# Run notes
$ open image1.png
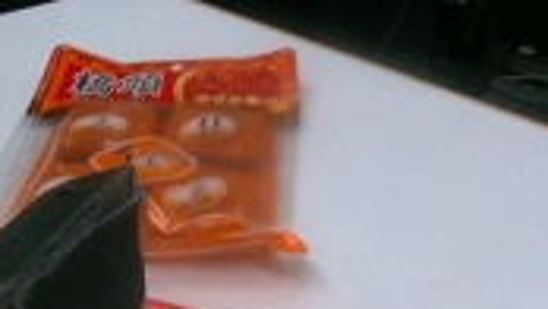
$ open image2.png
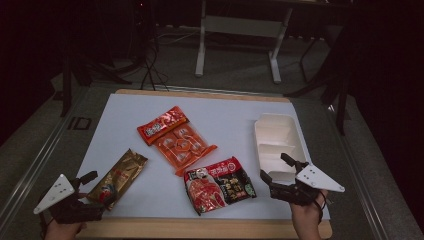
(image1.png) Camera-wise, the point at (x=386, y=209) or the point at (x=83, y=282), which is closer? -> point at (x=83, y=282)
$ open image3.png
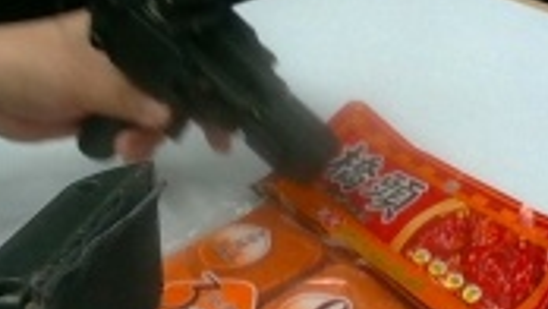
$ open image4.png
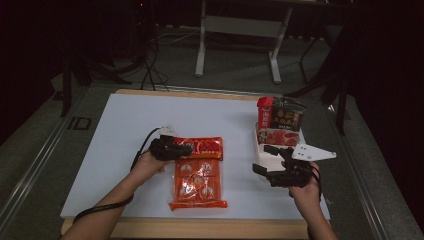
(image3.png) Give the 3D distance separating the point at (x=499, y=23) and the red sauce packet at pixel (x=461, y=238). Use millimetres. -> 286
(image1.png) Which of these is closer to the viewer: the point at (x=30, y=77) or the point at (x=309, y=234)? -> point at (x=309, y=234)
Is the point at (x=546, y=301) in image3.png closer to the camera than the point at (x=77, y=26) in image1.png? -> yes
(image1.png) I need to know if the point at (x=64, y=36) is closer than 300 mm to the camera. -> no
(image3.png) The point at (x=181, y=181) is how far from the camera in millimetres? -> 443
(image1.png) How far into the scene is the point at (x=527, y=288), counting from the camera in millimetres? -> 347
